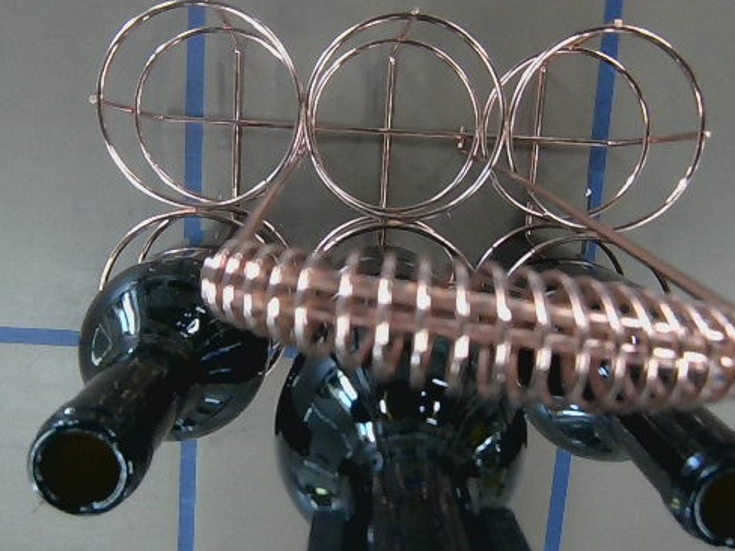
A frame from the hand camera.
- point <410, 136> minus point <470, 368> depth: 12.0 in.
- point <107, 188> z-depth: 16.2 in.
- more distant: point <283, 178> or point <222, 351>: Point <283, 178>.
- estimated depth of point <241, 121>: 15.9 in.
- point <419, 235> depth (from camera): 16.4 in.
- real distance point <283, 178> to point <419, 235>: 3.8 in.
